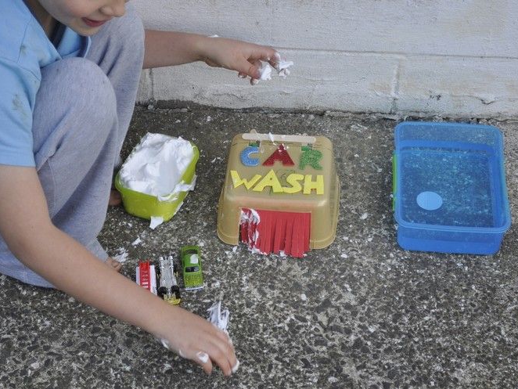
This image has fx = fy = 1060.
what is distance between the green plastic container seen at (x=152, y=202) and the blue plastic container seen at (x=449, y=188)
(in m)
0.479 m
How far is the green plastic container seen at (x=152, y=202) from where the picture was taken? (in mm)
1610 mm
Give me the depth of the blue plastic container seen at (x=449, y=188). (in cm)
170.5 cm
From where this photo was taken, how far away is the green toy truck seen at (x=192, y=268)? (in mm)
1553 mm
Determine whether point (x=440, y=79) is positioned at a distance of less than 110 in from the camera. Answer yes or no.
Yes
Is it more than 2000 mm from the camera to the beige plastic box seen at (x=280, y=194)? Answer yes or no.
No
